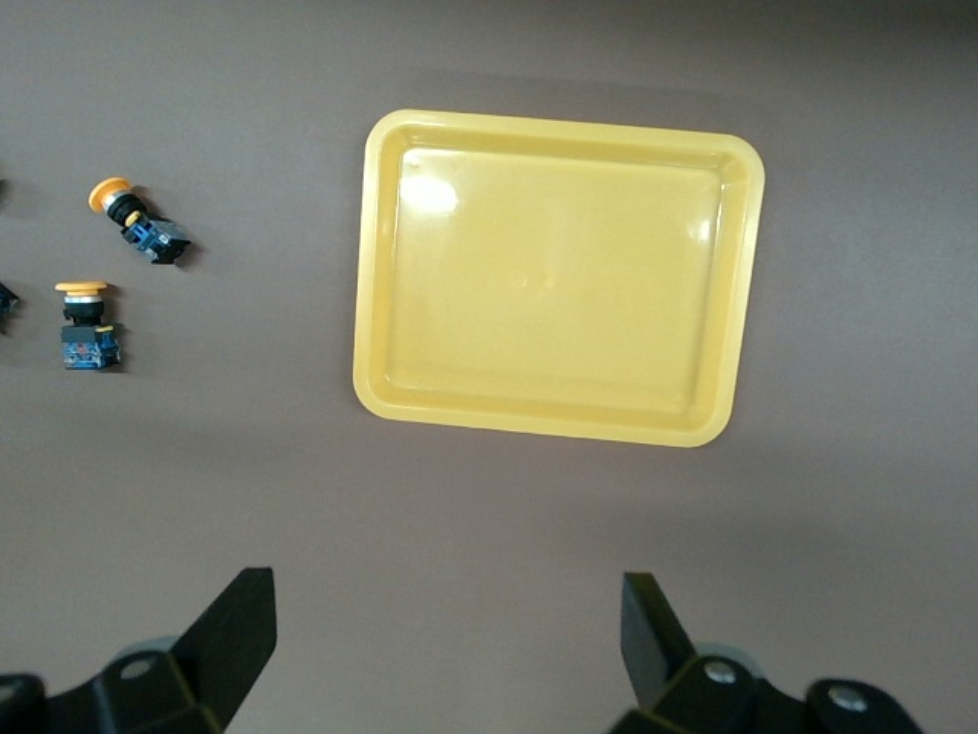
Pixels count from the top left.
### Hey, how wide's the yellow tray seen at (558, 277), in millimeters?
Approximately 335 millimeters.

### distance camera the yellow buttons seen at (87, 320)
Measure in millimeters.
Approximately 536 millimeters.

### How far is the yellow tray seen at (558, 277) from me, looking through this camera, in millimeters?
Approximately 532 millimeters.

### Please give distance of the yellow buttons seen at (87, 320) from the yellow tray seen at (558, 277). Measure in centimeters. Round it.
Approximately 43 centimeters.

